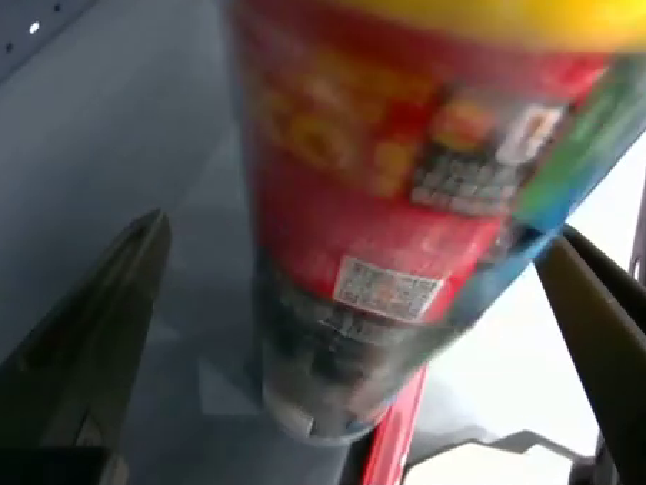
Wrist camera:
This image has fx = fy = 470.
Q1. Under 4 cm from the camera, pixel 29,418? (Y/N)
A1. N.

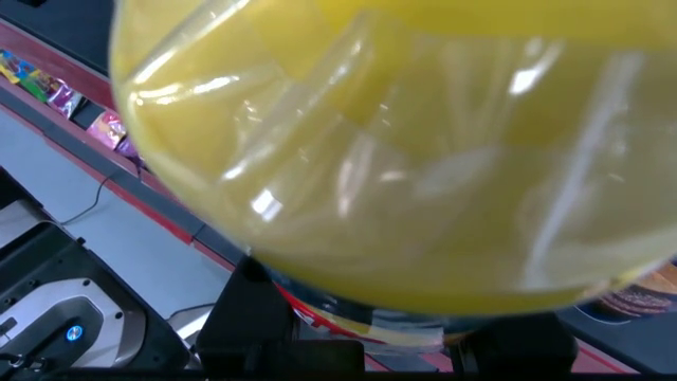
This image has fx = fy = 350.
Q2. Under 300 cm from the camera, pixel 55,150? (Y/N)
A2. Y.

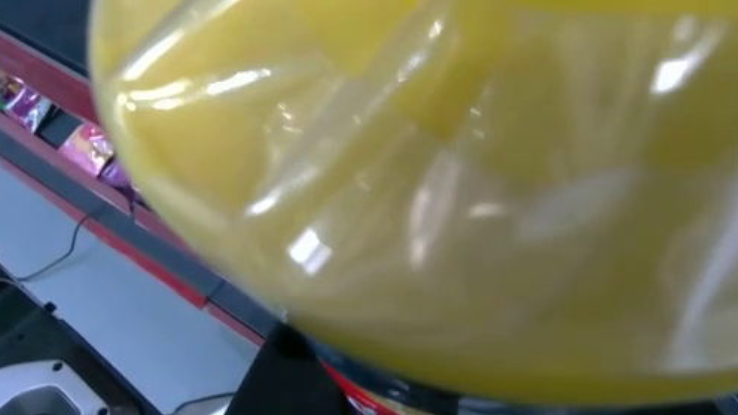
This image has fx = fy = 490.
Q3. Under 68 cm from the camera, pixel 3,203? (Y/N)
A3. N.

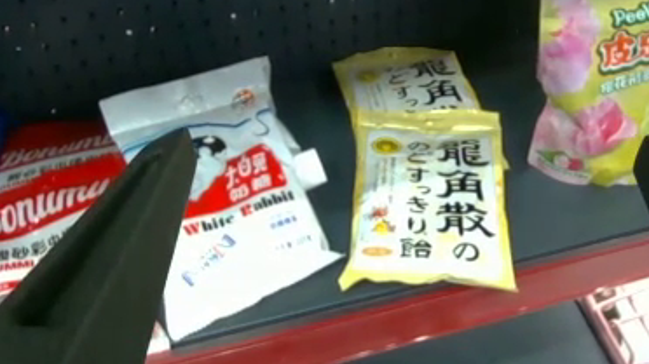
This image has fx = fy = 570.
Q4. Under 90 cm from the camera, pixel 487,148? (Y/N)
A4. Y.

